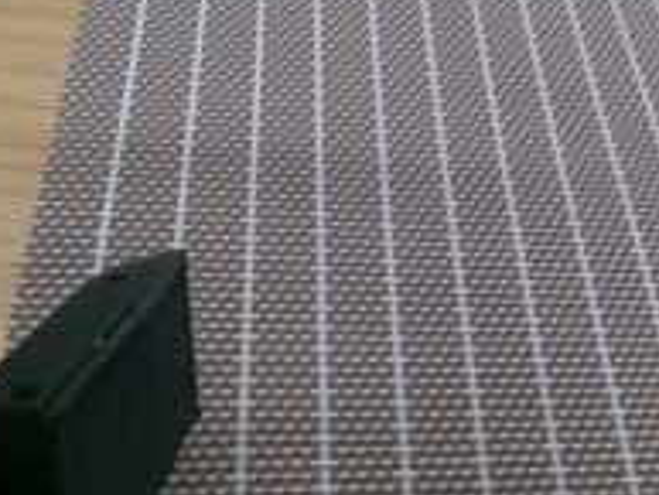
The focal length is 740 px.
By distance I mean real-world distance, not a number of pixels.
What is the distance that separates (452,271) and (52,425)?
8.7 centimetres

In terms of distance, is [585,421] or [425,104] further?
[425,104]

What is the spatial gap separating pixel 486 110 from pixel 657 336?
0.197 feet

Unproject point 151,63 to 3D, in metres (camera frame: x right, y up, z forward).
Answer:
(-0.037, 0.039, 0.159)

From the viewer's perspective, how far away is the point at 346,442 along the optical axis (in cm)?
12.0

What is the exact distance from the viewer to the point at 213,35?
16.4 centimetres

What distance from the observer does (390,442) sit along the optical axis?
0.12m

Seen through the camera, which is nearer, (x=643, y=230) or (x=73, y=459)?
(x=73, y=459)

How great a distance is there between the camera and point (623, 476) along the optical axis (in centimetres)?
12.0

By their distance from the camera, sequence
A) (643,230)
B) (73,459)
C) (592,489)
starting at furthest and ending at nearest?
(643,230), (592,489), (73,459)

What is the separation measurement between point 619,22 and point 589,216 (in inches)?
2.50

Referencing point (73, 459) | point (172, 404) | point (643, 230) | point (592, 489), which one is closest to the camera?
point (73, 459)

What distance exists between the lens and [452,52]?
16.9cm

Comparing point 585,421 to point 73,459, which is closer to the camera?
point 73,459

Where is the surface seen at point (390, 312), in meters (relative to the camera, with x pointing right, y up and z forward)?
(0.011, -0.012, 0.133)

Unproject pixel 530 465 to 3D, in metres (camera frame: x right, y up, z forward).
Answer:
(0.034, -0.036, 0.120)

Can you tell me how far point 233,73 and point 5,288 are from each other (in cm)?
6.3

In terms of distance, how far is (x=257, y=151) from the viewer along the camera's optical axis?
0.489 feet

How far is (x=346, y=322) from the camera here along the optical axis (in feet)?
0.43

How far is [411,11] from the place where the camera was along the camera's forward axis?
0.17 metres

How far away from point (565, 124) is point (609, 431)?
0.229ft

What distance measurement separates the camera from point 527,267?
0.14m
